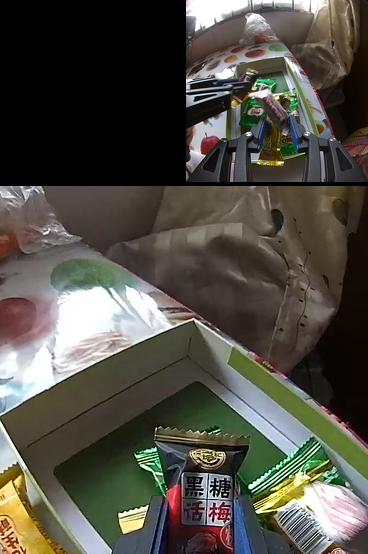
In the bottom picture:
* **far object the open box at column 113, row 395 vs the yellow snack at column 21, row 535:** The open box
* **front-most of the point at column 40, row 516, the dark red-and-black snack packet at column 202, row 493:** The dark red-and-black snack packet at column 202, row 493
* **nearest to cam (the point at column 11, row 429|the point at column 145, row 311):** The point at column 11, row 429
* **sensor-to-point at column 167, row 353 distance:** 233 mm
* **camera-to-point at column 16, row 461 distance:** 174 mm
* **the point at column 310, row 195 z-depth:** 477 mm
* **the point at column 104, row 430 camera depth:** 195 mm
